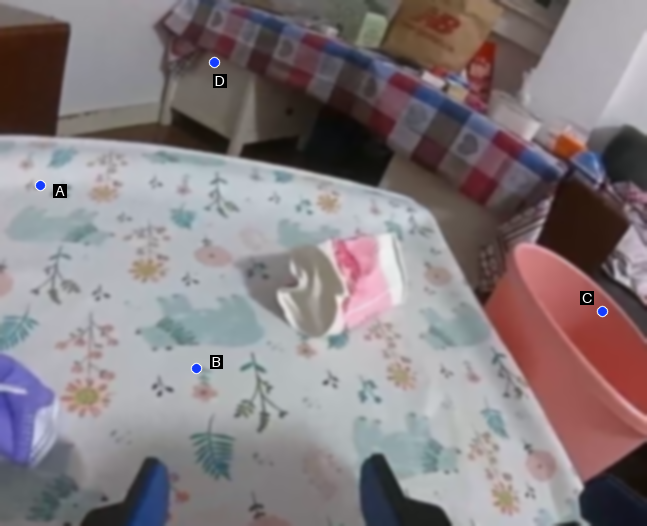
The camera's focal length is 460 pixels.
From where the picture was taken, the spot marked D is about one hundred forty centimetres away.
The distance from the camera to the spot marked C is forty-four centimetres.
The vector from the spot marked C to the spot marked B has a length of forty-four centimetres.
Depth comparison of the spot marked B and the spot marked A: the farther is the spot marked A.
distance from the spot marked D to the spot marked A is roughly one hundred thirty-one centimetres
